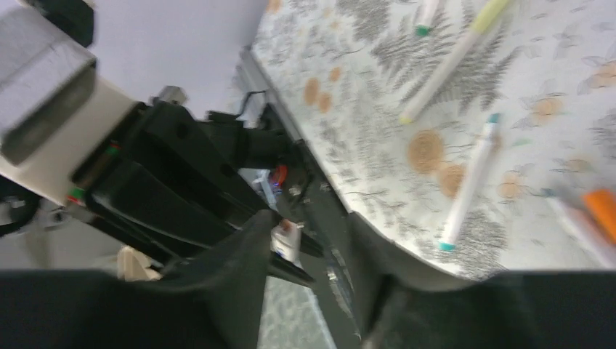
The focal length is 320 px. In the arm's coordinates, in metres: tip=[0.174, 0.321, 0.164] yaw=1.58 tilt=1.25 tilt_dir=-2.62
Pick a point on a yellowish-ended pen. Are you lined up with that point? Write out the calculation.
Yellowish-ended pen: pixel (480, 27)
Where the gripper would land if it went straight down: (484, 212)
Offset right in the image ≈ 0.006 m
Offset up in the image ≈ 0.143 m
Image right, in the arm's axes = (cos(yaw), sin(yaw)) = (cos(1.58), sin(1.58)) = (-0.009, 1.000)
Image up, in the arm's axes = (-sin(yaw), cos(yaw)) = (-1.000, -0.009)
Move = offset right · image right + offset up · image up = 0.006 · (-0.009, 1.000) + 0.143 · (-1.000, -0.009) = (-0.143, 0.005) m
Goal = tip + move = (0.174, 0.321) + (-0.143, 0.005) = (0.031, 0.326) m
Distance to move = √((-0.143)² + 0.005²) = 0.143 m
Lined up (within 0.02 m)? 0.143 ≥ 0.02, so no
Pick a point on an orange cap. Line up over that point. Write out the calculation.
Orange cap: pixel (599, 201)
Where the gripper would land if it went straight down: (484, 212)
Offset right in the image ≈ 0.069 m
Offset up in the image ≈ 0.006 m
Image right, in the arm's axes = (cos(yaw), sin(yaw)) = (cos(1.58), sin(1.58)) = (-0.009, 1.000)
Image up, in the arm's axes = (-sin(yaw), cos(yaw)) = (-1.000, -0.009)
Move = offset right · image right + offset up · image up = 0.069 · (-0.009, 1.000) + 0.006 · (-1.000, -0.009) = (-0.007, 0.069) m
Goal = tip + move = (0.174, 0.321) + (-0.007, 0.069) = (0.167, 0.390) m
Distance to move = √((-0.007)² + 0.069²) = 0.069 m
Lined up to begin with (within 0.02 m)? 0.069 ≥ 0.02, so no
